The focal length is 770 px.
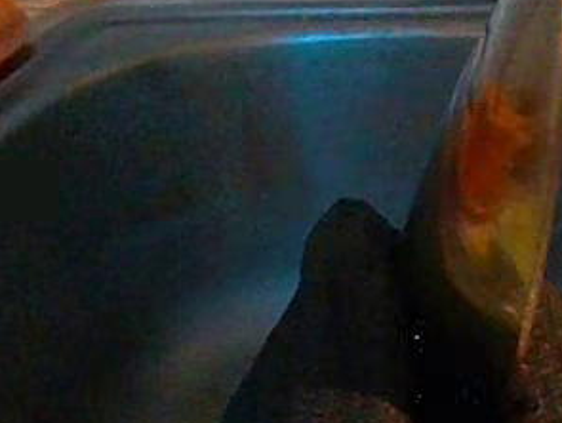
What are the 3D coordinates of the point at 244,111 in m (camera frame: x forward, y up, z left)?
(0.372, 0.049, 0.017)

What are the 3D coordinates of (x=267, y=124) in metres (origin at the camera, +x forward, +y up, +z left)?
(0.374, 0.043, 0.006)

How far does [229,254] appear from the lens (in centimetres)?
39.7

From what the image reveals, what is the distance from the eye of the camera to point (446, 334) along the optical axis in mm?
70

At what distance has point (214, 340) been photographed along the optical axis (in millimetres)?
399

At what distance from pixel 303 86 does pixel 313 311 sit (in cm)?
30.4

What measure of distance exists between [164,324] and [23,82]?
5.25 inches

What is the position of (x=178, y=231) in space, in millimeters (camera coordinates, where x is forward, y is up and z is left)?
(381, -9, 49)

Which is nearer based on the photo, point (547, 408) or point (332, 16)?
point (547, 408)

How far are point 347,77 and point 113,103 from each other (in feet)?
0.353

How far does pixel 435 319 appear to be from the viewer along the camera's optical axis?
7.1 centimetres

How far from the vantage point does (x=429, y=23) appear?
353 millimetres

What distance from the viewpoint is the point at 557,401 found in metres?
0.063

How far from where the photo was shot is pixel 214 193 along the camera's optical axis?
1.255 ft

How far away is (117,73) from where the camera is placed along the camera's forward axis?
1.151 ft

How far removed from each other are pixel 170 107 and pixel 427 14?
13.0 cm

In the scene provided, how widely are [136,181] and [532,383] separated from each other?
307 millimetres

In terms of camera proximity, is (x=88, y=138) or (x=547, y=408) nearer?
(x=547, y=408)

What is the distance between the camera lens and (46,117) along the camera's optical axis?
320 mm
